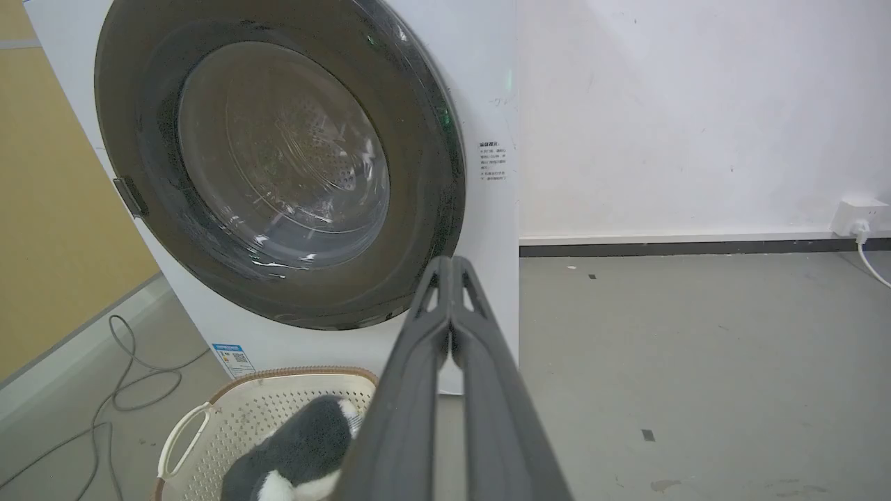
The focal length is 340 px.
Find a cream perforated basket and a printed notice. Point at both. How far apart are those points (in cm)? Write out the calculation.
Cream perforated basket: at (261, 399), depth ≈ 59.1 cm
Printed notice: at (493, 154), depth ≈ 39.3 cm
Offset across the image ≈ 53.1 cm
Depth offset = 59.1 − 39.3 = 19.8 cm
Straight-line distance = √(offset across the image² + depth offset²) = √(53.1² + 19.8²) = 56.7 cm
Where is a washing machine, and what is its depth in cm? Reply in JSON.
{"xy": [298, 122], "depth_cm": 45.2}
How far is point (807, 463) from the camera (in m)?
0.481
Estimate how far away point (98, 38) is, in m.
0.368
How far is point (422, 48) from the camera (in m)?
0.348
